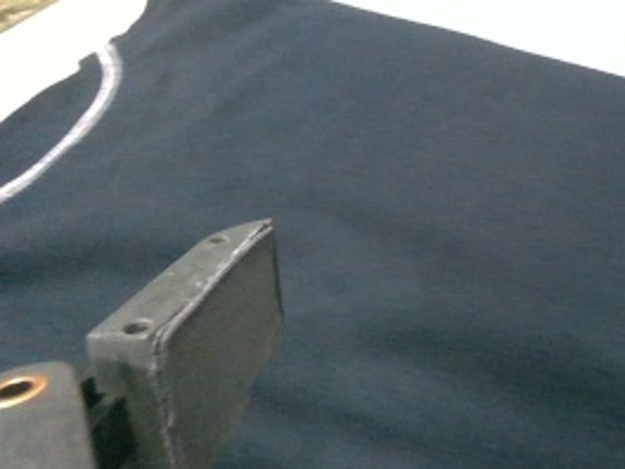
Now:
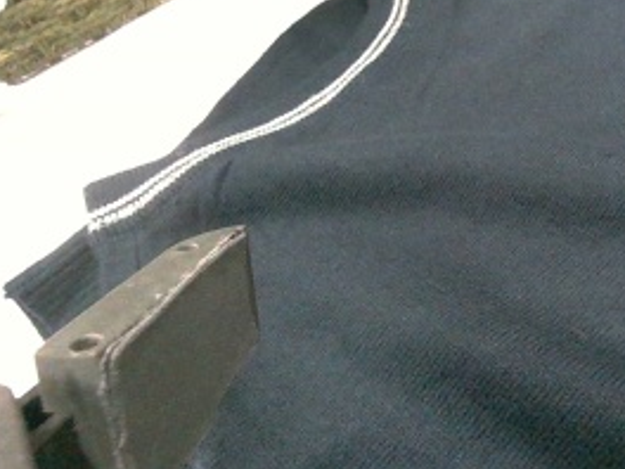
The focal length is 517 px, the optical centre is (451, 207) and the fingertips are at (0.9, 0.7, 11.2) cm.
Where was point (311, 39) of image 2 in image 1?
[27, 126]
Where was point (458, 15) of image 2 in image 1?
[158, 94]
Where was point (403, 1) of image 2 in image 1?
[113, 84]
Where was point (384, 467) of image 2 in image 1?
out of view
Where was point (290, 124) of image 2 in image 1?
out of view
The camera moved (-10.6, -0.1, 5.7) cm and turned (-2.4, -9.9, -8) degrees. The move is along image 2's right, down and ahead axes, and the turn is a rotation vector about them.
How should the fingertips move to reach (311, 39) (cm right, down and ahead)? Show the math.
In image 1: (27, 126)
Lens distortion: small
Without the rotation = (27, 126) rotated by (2.4, 9.9, 8) degrees = (170, 67)
Parallax in x = 170 - 311 = -141 px
Pixels from centre = 170 - 451 = -281 px
Depth = (focal length * move right - pixels from centre * move ahead) / parallax = (517 * (-10.6) - (-281) * 5.7) / (-141) = (-5480.2 - (-1601.7)) / (-141) = -3878.5 / (-141) = 27.5 cm
Right of the camera = (x - centre x) * depth / focal length = (311 - 451) * 27.5 / 517 = -7.4 cm
Down from the camera = (y - centre y) * depth / focal length = (39 - 207) * 27.5 / 517 = -8.9 cm
Offset = (right, down, depth) - fingertips = (-7.4, -8.9, 27.5) - (0.9, 0.7, 11.2) = (-8.3, -9.6, 16.3) cm
Between the fingers? no
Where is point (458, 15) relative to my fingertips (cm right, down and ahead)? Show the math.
In image 1: (158, 94)
Lens distortion: small
Without the rotation = (158, 94) rotated by (2.4, 9.9, 8) degrees = (282, 49)
Parallax in x = 282 - 458 = -176 px
Pixels from centre = 282 - 451 = -169 px
Depth = (focal length * move right - pixels from centre * move ahead) / parallax = (517 * (-10.6) - (-169) * 5.7) / (-176) = (-5480.2 - (-963.3)) / (-176) = -4516.9 / (-176) = 25.7 cm
Right of the camera = (x - centre x) * depth / focal length = (458 - 451) * 25.7 / 517 = 0.3 cm
Down from the camera = (y - centre y) * depth / focal length = (15 - 207) * 25.7 / 517 = -9.5 cm
Offset = (right, down, depth) - fingertips = (0.3, -9.5, 25.7) - (0.9, 0.7, 11.2) = (-0.6, -10.2, 14.5) cm
Between the fingers? no
